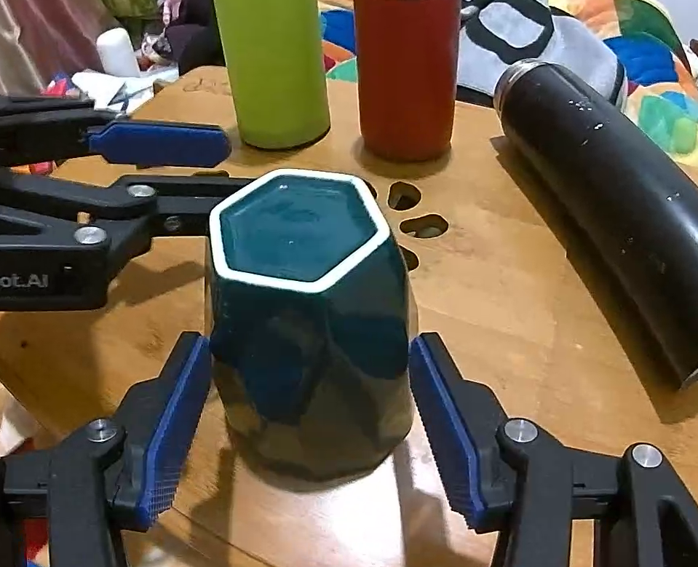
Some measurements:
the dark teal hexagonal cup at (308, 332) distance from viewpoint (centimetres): 10.1
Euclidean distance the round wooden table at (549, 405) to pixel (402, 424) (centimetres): 6.6
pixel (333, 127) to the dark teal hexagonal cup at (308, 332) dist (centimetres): 23.9
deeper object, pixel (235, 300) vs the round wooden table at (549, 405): round wooden table at (549, 405)
